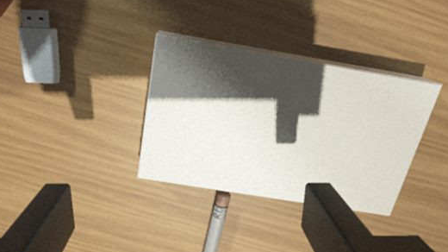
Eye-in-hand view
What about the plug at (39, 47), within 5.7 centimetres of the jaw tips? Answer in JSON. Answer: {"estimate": false}
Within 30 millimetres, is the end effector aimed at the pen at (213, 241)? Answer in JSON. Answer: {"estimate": false}
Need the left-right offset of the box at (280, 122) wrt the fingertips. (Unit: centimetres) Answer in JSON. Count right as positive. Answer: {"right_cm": 4.9}
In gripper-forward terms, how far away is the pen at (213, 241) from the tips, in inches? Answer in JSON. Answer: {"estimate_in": 2.7}
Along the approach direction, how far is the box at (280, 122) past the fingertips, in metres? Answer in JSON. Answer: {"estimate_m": 0.054}
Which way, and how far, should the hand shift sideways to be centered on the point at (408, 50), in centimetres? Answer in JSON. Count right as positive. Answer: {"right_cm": 12.1}
